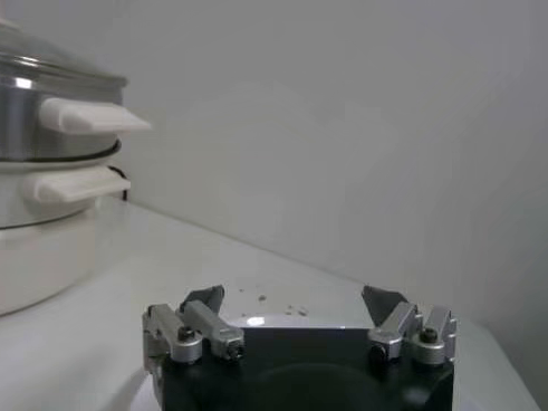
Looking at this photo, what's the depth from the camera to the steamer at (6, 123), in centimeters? Around 26.2cm
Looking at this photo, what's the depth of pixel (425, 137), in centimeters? Around 51.8cm
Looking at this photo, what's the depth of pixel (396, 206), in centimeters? Around 54.9cm
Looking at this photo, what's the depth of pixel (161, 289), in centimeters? Around 43.6cm
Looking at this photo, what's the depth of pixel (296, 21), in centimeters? Around 53.7cm
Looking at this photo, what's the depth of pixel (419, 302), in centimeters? Around 56.9cm
